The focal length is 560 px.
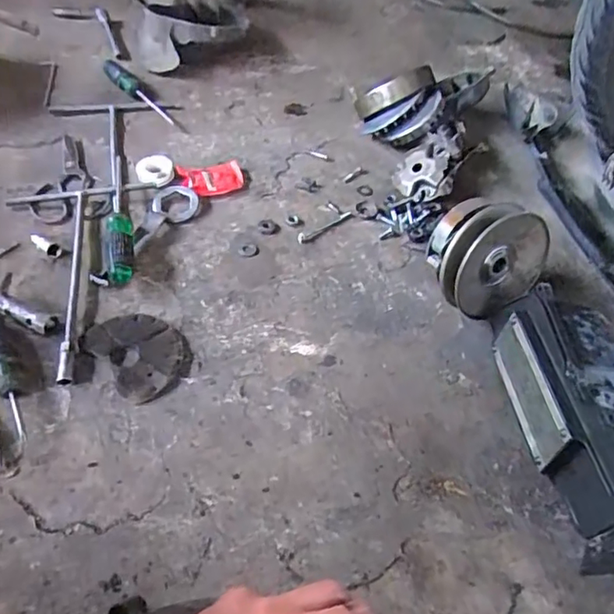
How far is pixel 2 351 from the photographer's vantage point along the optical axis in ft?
1.860

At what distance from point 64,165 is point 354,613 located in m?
0.687

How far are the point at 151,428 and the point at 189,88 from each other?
24.97 inches

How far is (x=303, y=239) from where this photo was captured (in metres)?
0.739

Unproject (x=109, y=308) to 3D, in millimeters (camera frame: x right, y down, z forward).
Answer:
(-227, 1, 643)

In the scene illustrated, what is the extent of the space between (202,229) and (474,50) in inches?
30.47

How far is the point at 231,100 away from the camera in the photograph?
96.7cm

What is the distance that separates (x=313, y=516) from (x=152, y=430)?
0.179 meters

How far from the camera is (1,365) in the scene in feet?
1.829

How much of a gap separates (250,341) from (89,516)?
23.9 cm

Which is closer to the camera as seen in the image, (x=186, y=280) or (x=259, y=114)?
(x=186, y=280)

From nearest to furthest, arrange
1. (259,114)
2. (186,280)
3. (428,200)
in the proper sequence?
(186,280) → (428,200) → (259,114)

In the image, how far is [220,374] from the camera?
1.978 ft

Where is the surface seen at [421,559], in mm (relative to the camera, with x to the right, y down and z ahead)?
(102, 225, 499)

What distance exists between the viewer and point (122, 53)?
3.362ft

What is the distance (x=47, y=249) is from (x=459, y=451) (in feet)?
1.750

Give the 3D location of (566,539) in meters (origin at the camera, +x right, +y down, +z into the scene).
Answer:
(0.239, 0.215, 0.518)

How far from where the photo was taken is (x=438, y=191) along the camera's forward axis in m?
0.766

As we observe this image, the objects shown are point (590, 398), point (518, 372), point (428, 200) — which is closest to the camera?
point (590, 398)

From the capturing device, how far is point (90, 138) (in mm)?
860

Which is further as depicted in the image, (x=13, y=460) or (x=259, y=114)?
(x=259, y=114)

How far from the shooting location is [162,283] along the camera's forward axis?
68.1 cm

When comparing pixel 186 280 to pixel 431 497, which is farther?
pixel 186 280
